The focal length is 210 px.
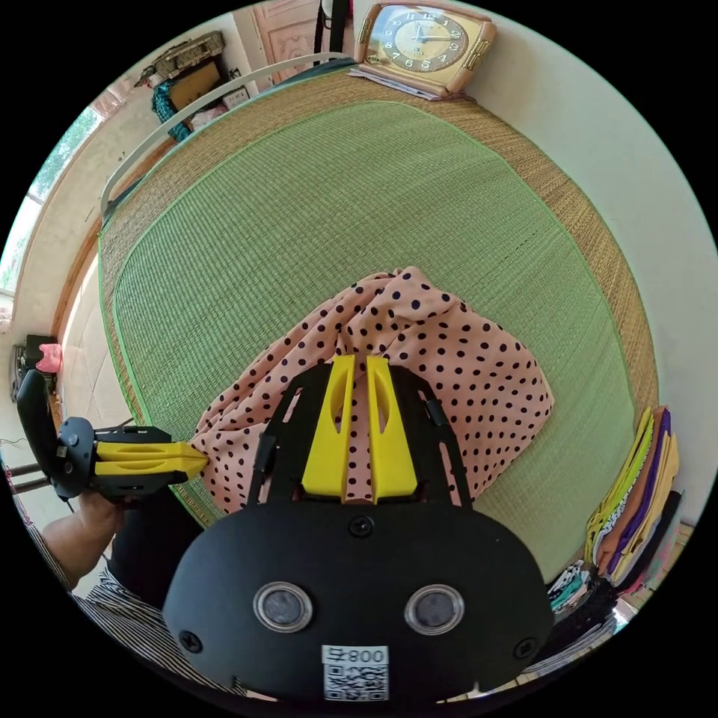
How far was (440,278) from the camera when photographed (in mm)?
218

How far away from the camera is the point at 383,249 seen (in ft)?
0.72

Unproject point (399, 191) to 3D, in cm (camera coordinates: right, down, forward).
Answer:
(5.0, -22.9, 22.0)

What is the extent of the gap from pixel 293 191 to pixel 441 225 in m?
0.20

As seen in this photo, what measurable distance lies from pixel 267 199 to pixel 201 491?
1.325 feet

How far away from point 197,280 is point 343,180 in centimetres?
24.2

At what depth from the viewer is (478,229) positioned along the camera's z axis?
217mm

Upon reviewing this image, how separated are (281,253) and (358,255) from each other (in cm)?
9.3

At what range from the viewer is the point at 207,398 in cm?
21.4

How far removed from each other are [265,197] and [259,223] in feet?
0.16

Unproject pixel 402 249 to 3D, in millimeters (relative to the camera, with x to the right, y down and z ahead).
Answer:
(46, -132, 219)

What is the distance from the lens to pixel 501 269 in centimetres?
21.7

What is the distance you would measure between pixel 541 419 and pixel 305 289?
30.1cm

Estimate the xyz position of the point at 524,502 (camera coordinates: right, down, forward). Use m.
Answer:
(0.238, 0.202, 0.210)

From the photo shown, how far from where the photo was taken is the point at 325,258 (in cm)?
22.0

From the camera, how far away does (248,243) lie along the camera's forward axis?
221mm

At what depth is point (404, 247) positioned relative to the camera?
0.719ft

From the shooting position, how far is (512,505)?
209 millimetres
